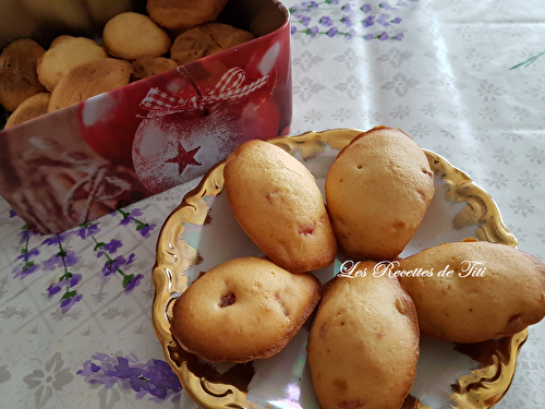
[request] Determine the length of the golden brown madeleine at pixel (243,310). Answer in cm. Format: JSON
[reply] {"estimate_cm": 7.0}
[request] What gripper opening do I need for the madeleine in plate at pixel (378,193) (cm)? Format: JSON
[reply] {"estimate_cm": 5.2}
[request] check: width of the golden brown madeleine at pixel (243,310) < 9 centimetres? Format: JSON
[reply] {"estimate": true}
